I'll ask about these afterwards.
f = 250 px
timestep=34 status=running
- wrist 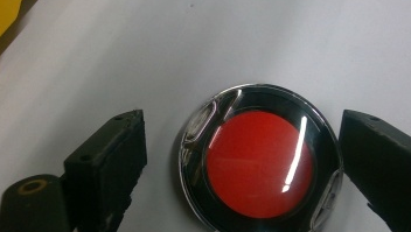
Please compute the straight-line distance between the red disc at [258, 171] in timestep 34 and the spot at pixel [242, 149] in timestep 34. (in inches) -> 0.4 inches
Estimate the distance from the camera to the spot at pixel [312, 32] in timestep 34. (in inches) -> 4.9 inches
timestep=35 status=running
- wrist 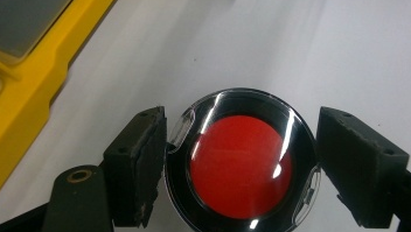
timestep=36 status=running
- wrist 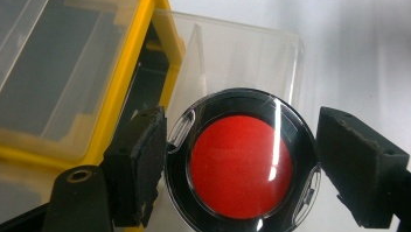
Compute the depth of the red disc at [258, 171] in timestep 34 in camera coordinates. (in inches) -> 3.9 inches
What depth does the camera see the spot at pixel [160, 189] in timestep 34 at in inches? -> 4.2 inches
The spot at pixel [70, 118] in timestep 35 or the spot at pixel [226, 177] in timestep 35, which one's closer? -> the spot at pixel [226, 177] in timestep 35
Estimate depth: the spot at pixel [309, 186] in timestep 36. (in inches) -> 3.3 inches
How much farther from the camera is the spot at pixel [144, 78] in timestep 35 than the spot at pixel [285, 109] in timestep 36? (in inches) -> 3.1 inches
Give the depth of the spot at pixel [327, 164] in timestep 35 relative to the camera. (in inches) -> 3.4 inches
